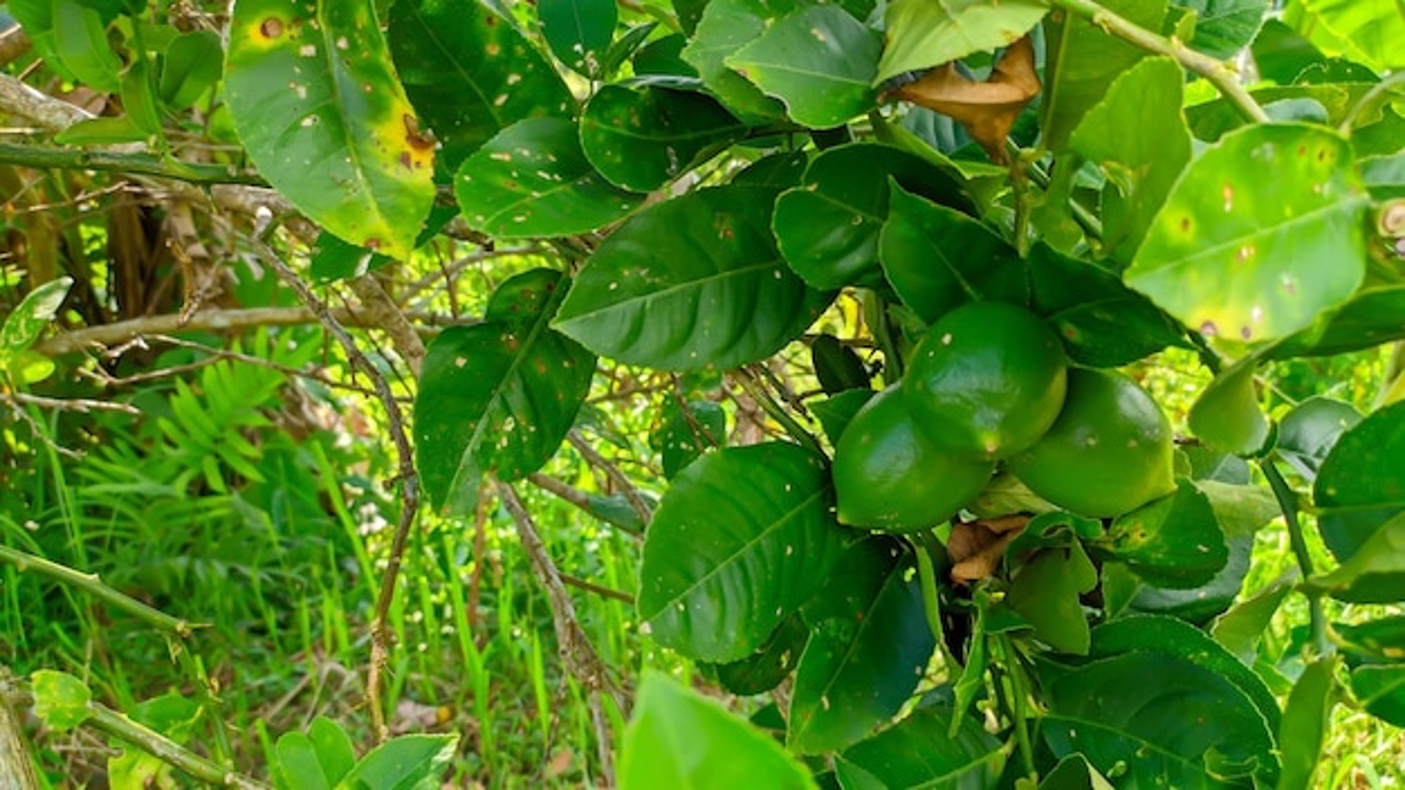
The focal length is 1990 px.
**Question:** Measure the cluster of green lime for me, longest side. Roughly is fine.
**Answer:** The span of the cluster of green lime along its longest direction is 0.09 m.

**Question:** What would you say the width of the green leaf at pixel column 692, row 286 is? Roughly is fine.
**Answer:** Measured across, the green leaf at pixel column 692, row 286 comes to 0.05 m.

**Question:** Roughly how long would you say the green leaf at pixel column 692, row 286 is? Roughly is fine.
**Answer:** Measured end to end, the green leaf at pixel column 692, row 286 is approximately 0.08 m.

